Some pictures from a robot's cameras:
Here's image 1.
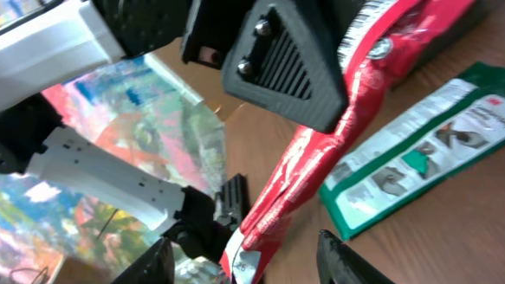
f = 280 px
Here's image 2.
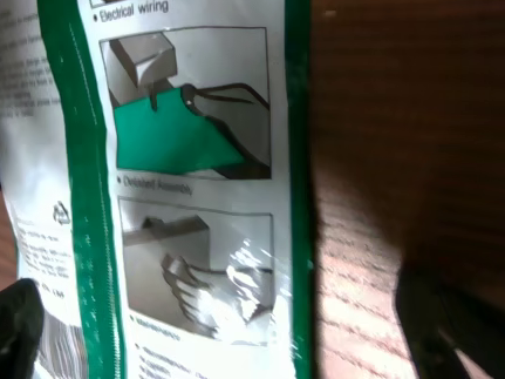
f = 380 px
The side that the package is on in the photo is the left.
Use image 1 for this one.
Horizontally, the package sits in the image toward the right.
